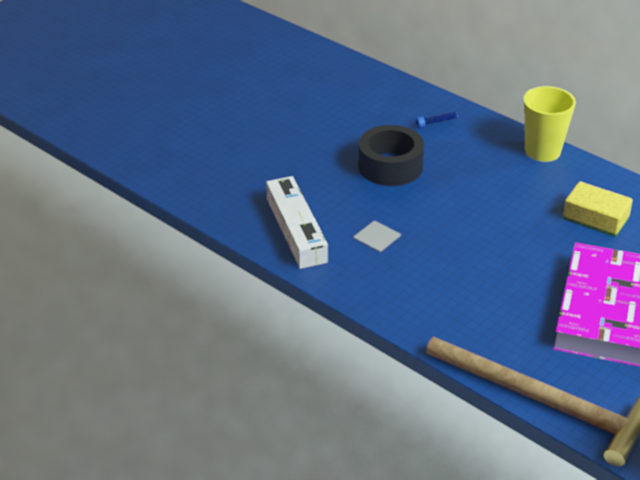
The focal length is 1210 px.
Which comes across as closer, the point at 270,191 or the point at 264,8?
the point at 270,191

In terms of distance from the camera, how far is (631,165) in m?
2.391

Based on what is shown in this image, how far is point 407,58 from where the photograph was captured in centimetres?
266.3

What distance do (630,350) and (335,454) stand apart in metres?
1.179

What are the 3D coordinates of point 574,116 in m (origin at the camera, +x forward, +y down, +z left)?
(2.427, -0.248, -0.511)

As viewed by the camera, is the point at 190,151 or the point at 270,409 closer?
the point at 190,151

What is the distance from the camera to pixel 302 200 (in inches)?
74.06

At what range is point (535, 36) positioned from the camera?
2.393 meters

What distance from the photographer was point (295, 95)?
218.1cm

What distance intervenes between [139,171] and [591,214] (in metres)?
0.736

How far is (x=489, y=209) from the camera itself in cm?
192.0

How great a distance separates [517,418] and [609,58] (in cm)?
96.8

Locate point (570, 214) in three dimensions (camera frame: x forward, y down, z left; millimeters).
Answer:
(1884, -40, -391)

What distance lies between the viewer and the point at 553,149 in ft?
6.568

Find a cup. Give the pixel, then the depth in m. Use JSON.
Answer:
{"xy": [546, 121], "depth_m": 1.957}

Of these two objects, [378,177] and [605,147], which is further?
[605,147]

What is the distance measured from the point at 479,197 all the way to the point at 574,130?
58.3 centimetres

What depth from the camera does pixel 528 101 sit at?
200.3cm
